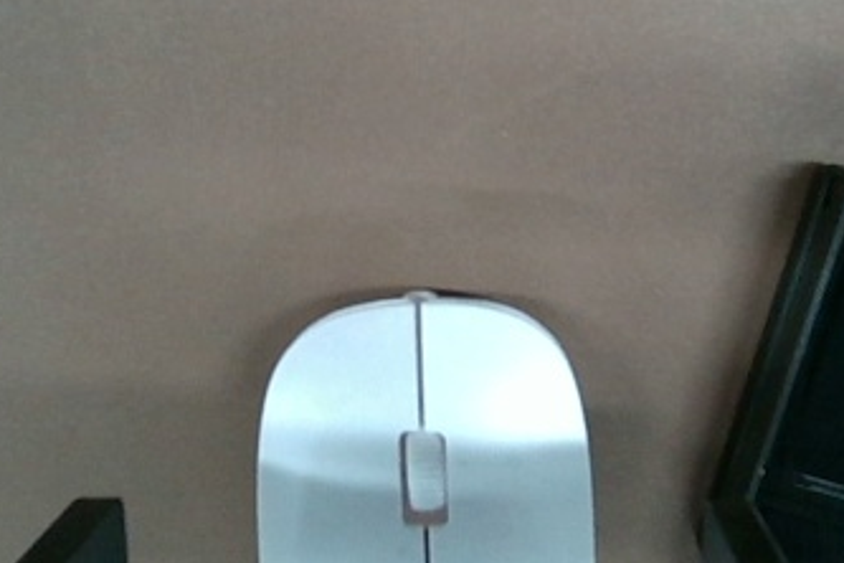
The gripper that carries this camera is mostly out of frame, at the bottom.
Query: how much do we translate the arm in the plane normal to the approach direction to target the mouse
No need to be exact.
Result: 2mm right, 18mm up
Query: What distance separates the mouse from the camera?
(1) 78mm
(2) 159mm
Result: 2
